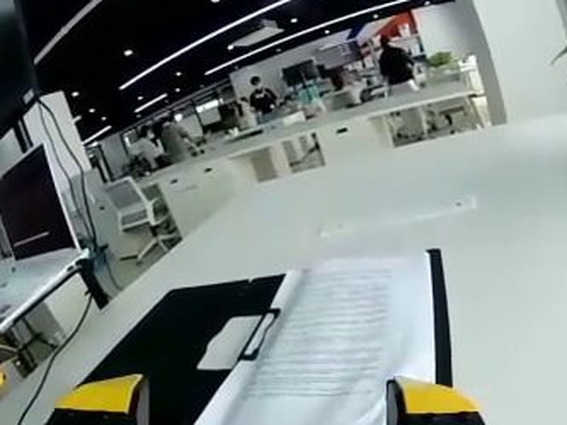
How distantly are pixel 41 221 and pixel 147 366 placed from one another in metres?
0.445

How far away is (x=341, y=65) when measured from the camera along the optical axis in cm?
506.6

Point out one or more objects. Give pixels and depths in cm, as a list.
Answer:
- folder [179,357]: 43.4 cm

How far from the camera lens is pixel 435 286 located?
0.392 metres

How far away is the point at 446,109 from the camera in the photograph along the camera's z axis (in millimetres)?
3887

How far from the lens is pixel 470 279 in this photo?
1.243 ft

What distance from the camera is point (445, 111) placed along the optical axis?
391.6 centimetres

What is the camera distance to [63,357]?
1.724ft

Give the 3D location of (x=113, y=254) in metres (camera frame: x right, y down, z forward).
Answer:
(-1.871, 0.449, 3.634)

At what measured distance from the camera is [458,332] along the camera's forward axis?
309mm

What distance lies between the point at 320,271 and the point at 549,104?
9.125 ft

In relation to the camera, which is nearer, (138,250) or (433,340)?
(433,340)

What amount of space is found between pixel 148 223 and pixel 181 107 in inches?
112.79

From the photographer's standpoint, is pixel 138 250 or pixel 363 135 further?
pixel 138 250

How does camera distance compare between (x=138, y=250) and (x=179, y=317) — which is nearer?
(x=179, y=317)

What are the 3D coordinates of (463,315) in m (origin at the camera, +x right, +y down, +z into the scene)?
(0.188, 0.103, 0.328)

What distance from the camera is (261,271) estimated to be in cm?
61.4

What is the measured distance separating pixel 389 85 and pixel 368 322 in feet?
15.262
